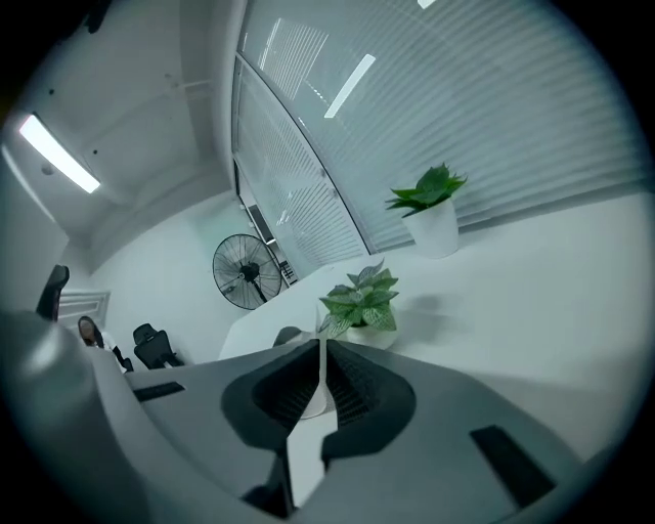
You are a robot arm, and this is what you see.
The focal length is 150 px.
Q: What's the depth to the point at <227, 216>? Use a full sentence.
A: The point at <227, 216> appears at a camera distance of 211.5 centimeters.
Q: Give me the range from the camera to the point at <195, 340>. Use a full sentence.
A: The distance between the lens and the point at <195, 340> is 176.1 centimeters.
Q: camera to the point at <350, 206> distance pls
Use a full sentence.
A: The point at <350, 206> lies at roughly 55.2 centimeters from the camera.
